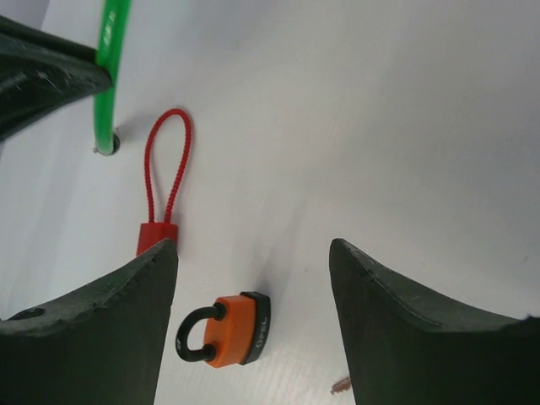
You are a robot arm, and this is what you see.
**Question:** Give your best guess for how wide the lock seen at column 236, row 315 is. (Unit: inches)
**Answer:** 1.6 inches

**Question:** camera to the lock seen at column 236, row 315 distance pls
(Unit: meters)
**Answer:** 0.223 meters

